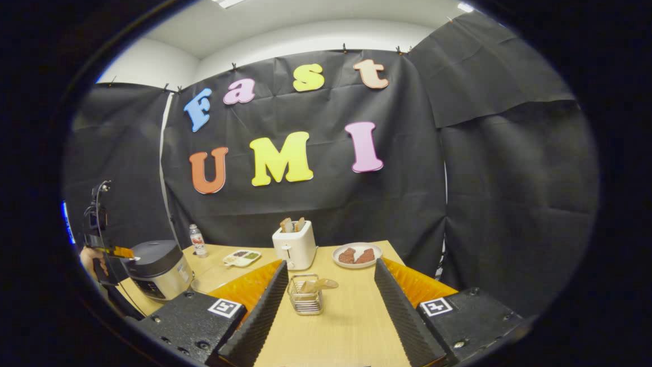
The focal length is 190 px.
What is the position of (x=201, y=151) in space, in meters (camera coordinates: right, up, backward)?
(-0.851, 0.260, -1.005)

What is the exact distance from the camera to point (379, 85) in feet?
3.147

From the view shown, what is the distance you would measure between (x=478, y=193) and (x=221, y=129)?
5.037 ft

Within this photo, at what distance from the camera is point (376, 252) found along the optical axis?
66.5 centimetres

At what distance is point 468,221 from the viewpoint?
68.4cm

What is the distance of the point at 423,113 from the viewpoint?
2.924 ft

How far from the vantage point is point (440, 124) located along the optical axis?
0.842 metres

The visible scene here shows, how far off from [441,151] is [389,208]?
1.594ft

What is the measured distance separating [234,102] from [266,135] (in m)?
0.418

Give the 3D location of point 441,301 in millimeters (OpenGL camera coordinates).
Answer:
(62, -70, -61)

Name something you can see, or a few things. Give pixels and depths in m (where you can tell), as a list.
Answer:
- chopstick holder (305, 295): 0.359 m
- white toaster (294, 248): 0.607 m
- divided dish (241, 258): 0.723 m
- rice cooker (159, 269)
- small bottle (195, 241): 0.697 m
- wooden table (332, 334)

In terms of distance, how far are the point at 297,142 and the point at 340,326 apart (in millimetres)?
963

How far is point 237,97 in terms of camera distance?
39.90 inches

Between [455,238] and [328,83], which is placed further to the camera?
[328,83]

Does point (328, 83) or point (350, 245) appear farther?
point (328, 83)

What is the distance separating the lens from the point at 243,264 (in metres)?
0.655

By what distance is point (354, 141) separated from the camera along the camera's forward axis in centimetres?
93.9

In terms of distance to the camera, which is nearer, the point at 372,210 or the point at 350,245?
the point at 350,245
